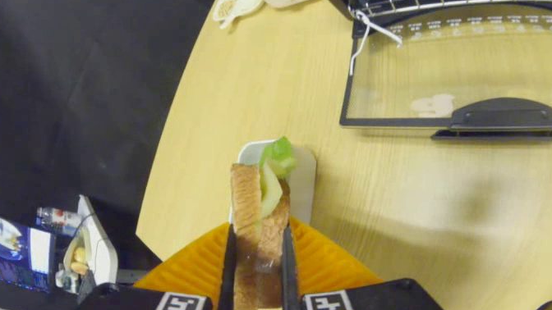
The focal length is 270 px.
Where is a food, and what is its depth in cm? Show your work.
Position in the image: (260, 193)
Opposite edges: (233, 224), (287, 224)
Size in the image = 287 - 233 = 54 px
Actual size ≈ 2.7 cm
Distance from the camera = focal length * actual size / size in the image = 270 * 2.7 / 54 = 13.5 cm
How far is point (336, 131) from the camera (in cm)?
28.0
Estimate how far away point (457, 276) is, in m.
0.140
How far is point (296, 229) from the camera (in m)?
0.129
